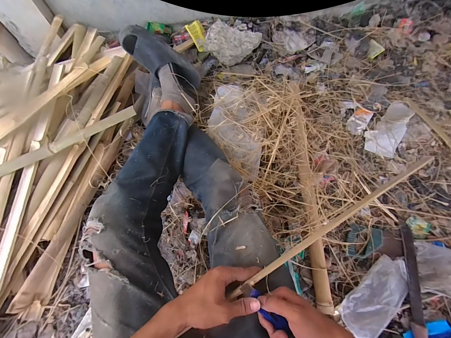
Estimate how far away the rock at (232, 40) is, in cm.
95.3
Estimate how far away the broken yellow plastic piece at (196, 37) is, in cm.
96.8
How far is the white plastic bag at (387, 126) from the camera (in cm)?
81.6
